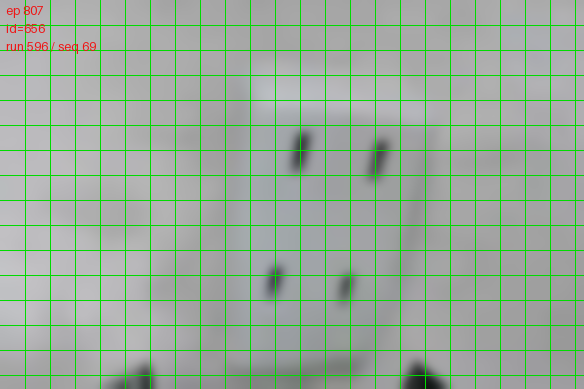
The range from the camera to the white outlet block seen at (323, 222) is 5 in.
